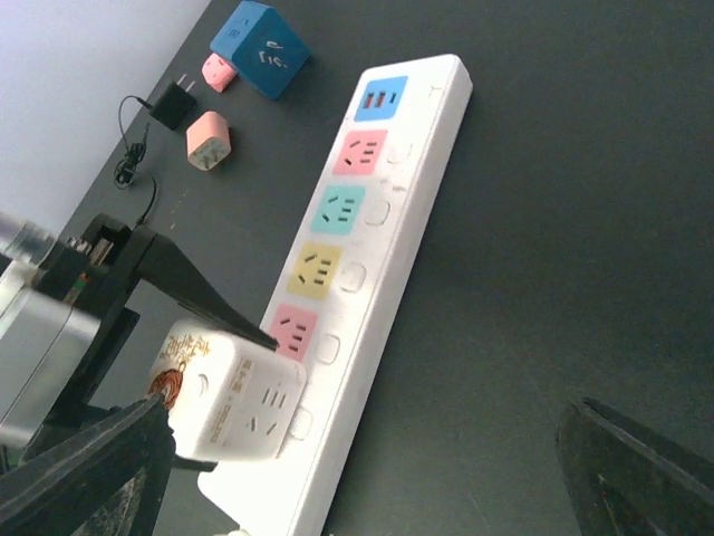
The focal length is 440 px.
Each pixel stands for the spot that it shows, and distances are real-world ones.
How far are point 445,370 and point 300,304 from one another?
93 mm

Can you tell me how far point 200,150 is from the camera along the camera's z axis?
42.6cm

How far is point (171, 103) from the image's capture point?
1.698 feet

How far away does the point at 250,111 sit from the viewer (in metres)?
0.446

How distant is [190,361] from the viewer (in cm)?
20.7

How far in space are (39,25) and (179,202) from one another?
371mm

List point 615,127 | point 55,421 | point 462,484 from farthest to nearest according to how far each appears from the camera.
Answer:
point 615,127 > point 462,484 > point 55,421

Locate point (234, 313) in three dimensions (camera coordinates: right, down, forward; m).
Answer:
(-0.057, 0.021, 0.213)

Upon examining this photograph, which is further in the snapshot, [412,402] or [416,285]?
[416,285]

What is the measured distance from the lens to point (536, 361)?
0.676ft

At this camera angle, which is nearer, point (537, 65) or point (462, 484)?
point (462, 484)

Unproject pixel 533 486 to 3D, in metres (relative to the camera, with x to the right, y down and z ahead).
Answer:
(0.079, 0.094, 0.188)

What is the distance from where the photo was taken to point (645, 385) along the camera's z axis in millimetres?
179

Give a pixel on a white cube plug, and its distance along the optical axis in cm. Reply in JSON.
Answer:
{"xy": [229, 391], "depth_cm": 19.8}

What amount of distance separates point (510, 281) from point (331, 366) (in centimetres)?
10.4

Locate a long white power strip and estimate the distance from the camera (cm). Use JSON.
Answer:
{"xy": [385, 212], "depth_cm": 25.4}

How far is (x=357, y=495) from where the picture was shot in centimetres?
23.2

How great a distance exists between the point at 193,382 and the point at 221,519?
131mm

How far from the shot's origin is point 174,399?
20.3 cm
